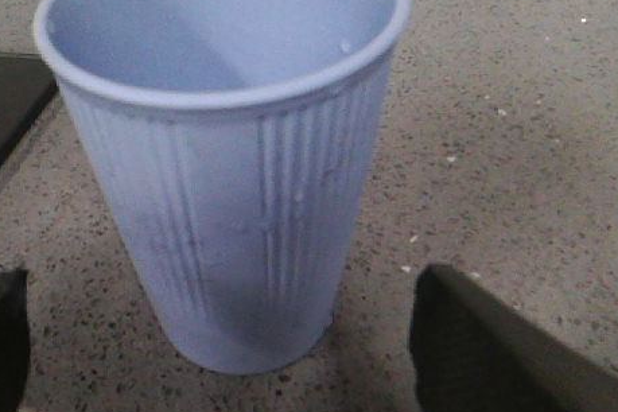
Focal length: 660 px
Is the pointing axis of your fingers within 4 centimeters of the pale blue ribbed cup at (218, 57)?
yep
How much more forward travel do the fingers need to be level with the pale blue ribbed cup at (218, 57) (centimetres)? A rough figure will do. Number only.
9
